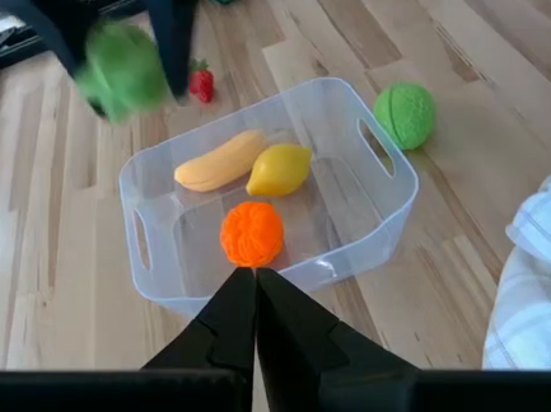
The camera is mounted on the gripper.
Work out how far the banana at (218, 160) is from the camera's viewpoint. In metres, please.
About 0.379 metres.
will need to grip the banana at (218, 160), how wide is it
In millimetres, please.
That'd be about 34 millimetres.
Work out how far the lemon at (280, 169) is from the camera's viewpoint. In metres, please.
Close to 0.358 metres.
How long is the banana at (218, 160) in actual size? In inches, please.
Around 3.6 inches long.
